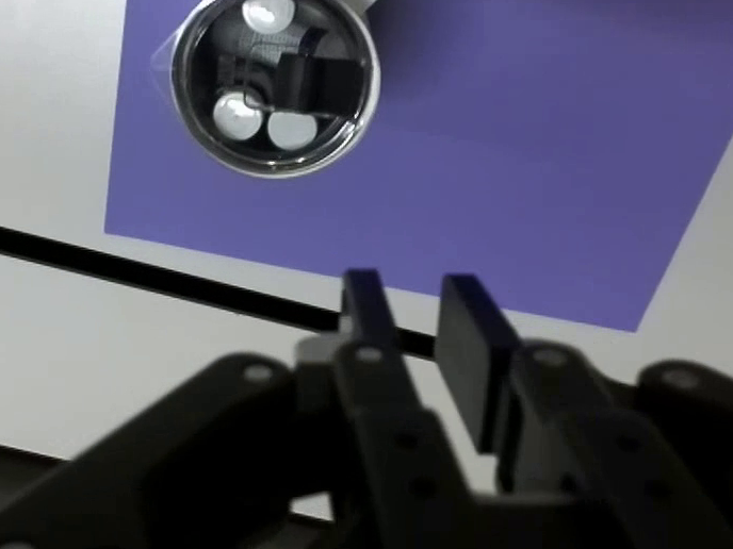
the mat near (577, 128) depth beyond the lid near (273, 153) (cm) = 9.7
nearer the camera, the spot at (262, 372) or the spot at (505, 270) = spot at (262, 372)
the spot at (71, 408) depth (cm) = 51.5
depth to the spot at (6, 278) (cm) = 46.1
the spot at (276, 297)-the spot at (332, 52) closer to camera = spot at (332, 52)
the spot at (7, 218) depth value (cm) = 44.2
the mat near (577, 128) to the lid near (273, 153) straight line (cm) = 18.3
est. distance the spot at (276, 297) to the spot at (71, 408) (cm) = 16.5
